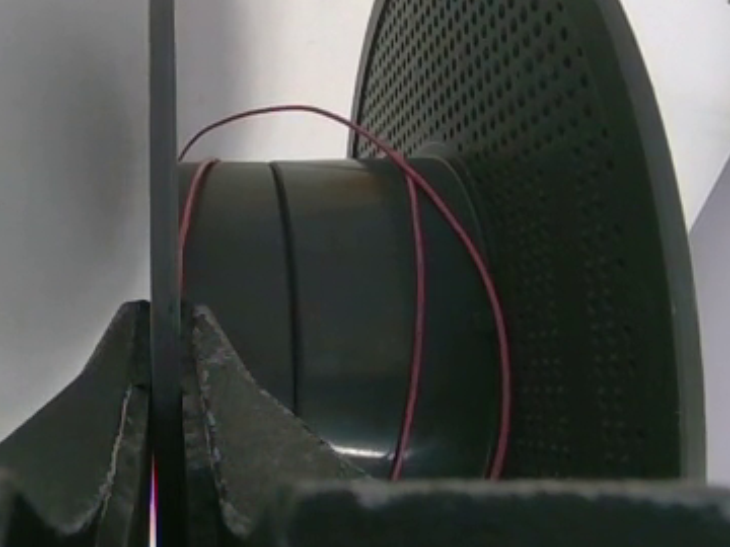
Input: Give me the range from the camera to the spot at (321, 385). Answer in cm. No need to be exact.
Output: about 17 centimeters
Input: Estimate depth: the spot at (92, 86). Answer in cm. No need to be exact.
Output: about 25 centimeters
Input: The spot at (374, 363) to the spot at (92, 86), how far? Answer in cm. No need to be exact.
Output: about 14 centimeters
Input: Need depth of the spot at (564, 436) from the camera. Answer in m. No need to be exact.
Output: about 0.15 meters
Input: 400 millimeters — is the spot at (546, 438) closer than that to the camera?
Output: yes
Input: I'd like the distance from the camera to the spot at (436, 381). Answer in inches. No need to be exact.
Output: about 7 inches
